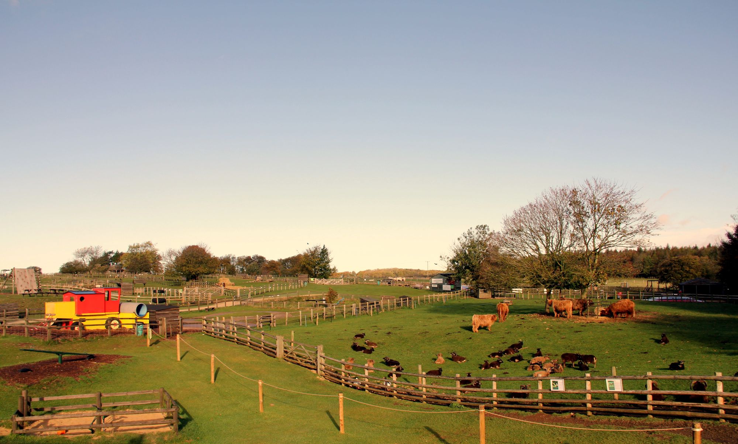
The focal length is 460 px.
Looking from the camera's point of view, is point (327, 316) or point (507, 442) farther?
point (327, 316)

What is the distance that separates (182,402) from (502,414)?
38.6 ft

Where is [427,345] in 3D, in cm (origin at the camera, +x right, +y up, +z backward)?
(364, -770, -2875)

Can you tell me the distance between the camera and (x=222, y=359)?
2497 cm

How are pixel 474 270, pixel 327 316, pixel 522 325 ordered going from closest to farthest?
pixel 522 325 < pixel 327 316 < pixel 474 270

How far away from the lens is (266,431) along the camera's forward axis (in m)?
14.7

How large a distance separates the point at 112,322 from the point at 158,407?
16149 mm

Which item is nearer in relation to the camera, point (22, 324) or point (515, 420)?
point (515, 420)

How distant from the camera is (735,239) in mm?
56062

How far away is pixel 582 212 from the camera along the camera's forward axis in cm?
3866

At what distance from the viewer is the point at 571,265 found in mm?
38094

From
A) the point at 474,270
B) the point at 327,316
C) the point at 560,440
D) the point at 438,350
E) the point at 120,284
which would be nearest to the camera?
the point at 560,440

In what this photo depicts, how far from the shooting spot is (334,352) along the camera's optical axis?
27578mm

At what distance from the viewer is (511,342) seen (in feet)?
87.9

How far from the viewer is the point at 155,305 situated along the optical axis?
1223 inches

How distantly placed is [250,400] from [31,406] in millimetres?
7146

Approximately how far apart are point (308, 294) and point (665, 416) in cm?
5984

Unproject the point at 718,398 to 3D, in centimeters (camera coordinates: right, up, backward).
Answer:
(897, -451, -1177)

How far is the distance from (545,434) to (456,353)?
13.4 metres

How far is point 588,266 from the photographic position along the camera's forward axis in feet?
125

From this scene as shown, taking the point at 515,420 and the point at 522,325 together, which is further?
the point at 522,325

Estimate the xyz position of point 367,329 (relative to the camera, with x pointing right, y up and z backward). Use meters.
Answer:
(-0.13, -8.57, -36.59)

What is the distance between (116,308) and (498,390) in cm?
2606
